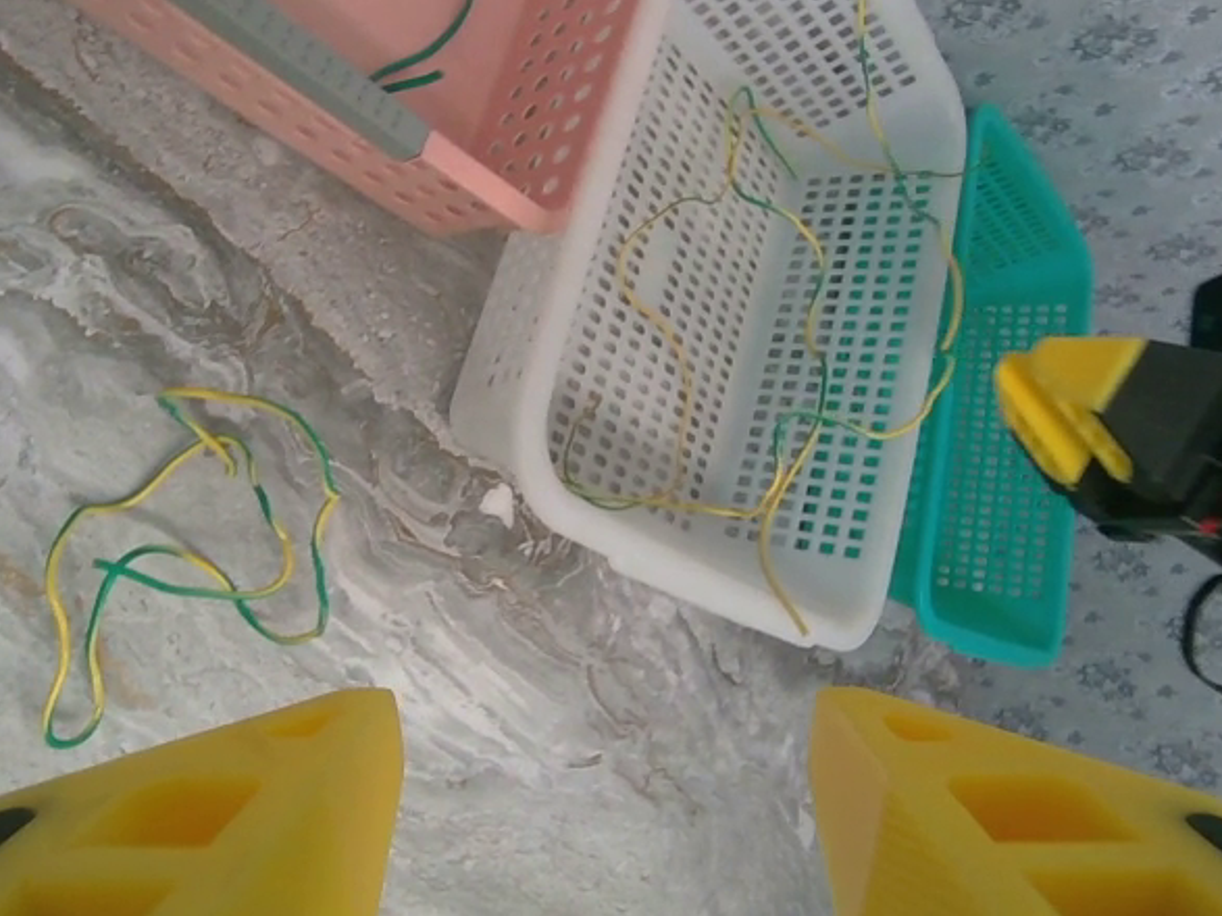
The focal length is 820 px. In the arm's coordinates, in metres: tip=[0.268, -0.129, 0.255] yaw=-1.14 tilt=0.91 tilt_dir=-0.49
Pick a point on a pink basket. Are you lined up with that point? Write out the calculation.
Pink basket: pixel (542, 113)
Spot straight below the gripper: (71, 562)
Offset right in the picture ≈ 0.155 m
Offset up in the picture ≈ 0.179 m
Picture right, in the arm's axes = (cos(yaw), sin(yaw)) = (cos(-1.14), sin(-1.14)) = (0.418, -0.909)
Picture up, in the arm's axes = (-sin(yaw), cos(yaw)) = (0.909, 0.418)
Move = offset right · picture right + offset up · picture up = 0.155 · (0.418, -0.909) + 0.179 · (0.909, 0.418) = (0.228, -0.066) m
Goal = tip + move = (0.268, -0.129) + (0.228, -0.066) = (0.496, -0.195) m
Length of the move = √(0.228² + (-0.066)²) = 0.237 m
Lined up (within 0.02 m)? 0.237 ≥ 0.02, so no
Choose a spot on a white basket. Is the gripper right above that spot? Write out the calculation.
White basket: pixel (542, 363)
Spot straight below the gripper: (71, 562)
Offset right in the picture ≈ 0.114 m
Offset up in the picture ≈ 0.065 m
Picture right, in the arm's axes = (cos(yaw), sin(yaw)) = (cos(-1.14), sin(-1.14)) = (0.418, -0.909)
Picture up, in the arm's axes = (-sin(yaw), cos(yaw)) = (0.909, 0.418)
Move = offset right · picture right + offset up · picture up = 0.114 · (0.418, -0.909) + 0.065 · (0.909, 0.418) = (0.107, -0.076) m
Goal = tip + move = (0.268, -0.129) + (0.107, -0.076) = (0.375, -0.205) m
Length of the move = √(0.107² + (-0.076)²) = 0.131 m
Lined up (within 0.02 m)? 0.131 ≥ 0.02, so no
